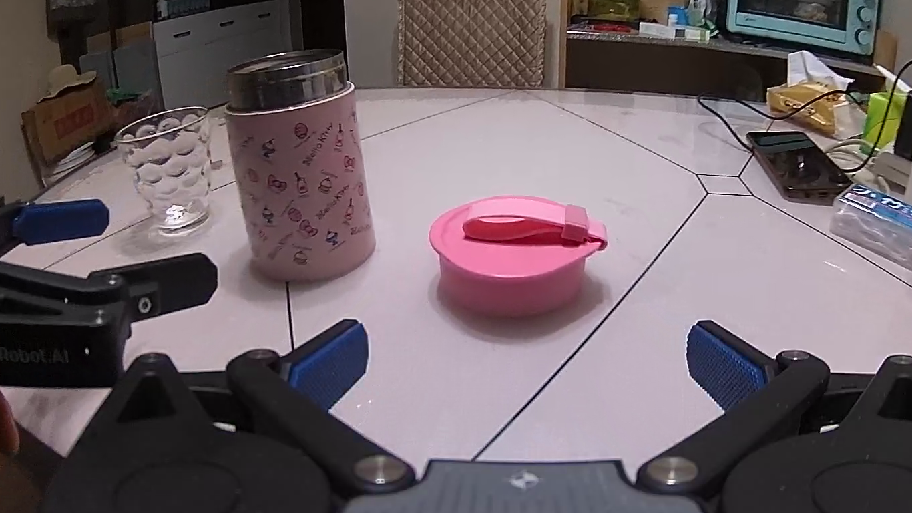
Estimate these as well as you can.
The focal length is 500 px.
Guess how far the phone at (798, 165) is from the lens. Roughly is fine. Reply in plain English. The phone at (798, 165) appears at a camera distance of 43 centimeters.
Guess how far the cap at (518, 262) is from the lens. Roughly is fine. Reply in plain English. The cap at (518, 262) appears at a camera distance of 24 centimeters.
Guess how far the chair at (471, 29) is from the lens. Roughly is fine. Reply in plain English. The chair at (471, 29) appears at a camera distance of 131 centimeters.
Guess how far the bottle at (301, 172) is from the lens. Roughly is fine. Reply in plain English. The bottle at (301, 172) appears at a camera distance of 25 centimeters.
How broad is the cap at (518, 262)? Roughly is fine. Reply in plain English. The cap at (518, 262) measures 8 centimeters across.
